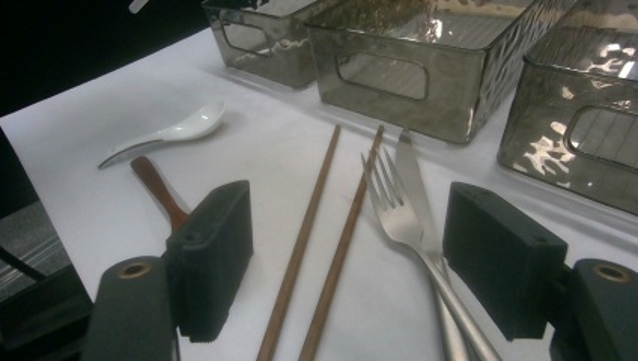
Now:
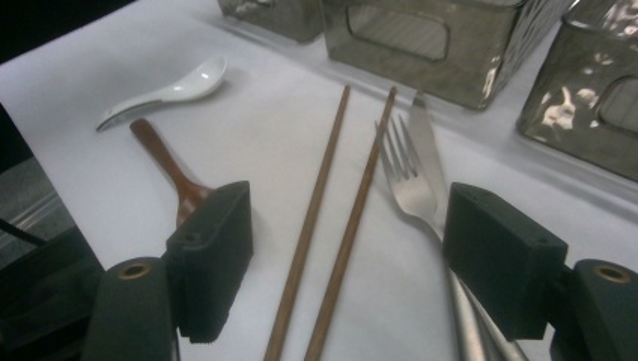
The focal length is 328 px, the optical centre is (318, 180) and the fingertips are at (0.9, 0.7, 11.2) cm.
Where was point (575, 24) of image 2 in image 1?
[537, 63]
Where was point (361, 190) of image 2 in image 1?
[350, 219]
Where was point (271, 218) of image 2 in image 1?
[262, 248]
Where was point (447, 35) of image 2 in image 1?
[427, 77]
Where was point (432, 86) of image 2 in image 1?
[417, 124]
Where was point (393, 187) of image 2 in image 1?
[380, 215]
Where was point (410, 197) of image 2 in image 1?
[396, 225]
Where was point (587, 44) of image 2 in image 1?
[550, 80]
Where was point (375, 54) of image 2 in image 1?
[364, 97]
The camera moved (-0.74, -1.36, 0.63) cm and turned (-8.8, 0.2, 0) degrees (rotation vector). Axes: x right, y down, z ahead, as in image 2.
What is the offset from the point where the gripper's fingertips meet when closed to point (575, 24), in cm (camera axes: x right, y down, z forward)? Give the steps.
Match in image 1: (537, 63)
Lens distortion: small
Without the rotation = (537, 63) rotated by (8.8, -0.2, 0) degrees = (551, 3)
Parallax in x = 551 − 575 = -24 px
Pixels from centre = 551 − 318 = 233 px
Depth = (focal length × move right − pixels from centre × move ahead) ÷ parallax = (328 × (-0.74) − 233 × 0.63) ÷ (-24) = (-242.72 − 146.79) ÷ (-24) = -389.51 ÷ (-24) = 16.2 cm
Right of the camera = (x − centre x) × depth ÷ focal length = (575 − 318) × 16.2 ÷ 328 = 12.7 cm
Down from the camera = (y − centre y) × depth ÷ focal length = (24 − 180) × 16.2 ÷ 328 = -7.7 cm
Offset = (right, down, depth) − fingertips = (12.7, -7.7, 16.2) − (0.9, 0.7, 11.2) = (11.8, -8.4, 5.0) cm
Between the fingers? no
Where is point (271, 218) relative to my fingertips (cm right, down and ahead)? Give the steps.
Match in image 1: (262, 248)
Lens distortion: small
Without the rotation = (262, 248) rotated by (8.8, -0.2, 0) degrees = (262, 197)
Parallax in y = 197 − 218 = -21 px
Pixels from centre = 197 − 180 = 17 px
Depth = (focal length × move down − pixels from centre × move ahead) ÷ parallax = (328 × (-1.36) − 17 × 0.63) ÷ (-21) = (-446.08 − 10.71) ÷ (-21) = -456.79 ÷ (-21) = 21.8 cm
Right of the camera = (x − centre x) × depth ÷ focal length = (271 − 318) × 21.8 ÷ 328 = -3.1 cm
Down from the camera = (y − centre y) × depth ÷ focal length = (218 − 180) × 21.8 ÷ 328 = 2.5 cm
Offset = (right, down, depth) − fingertips = (-3.1, 2.5, 21.8) − (0.9, 0.7, 11.2) = (-4.0, 1.8, 10.6) cm
Between the fingers? no
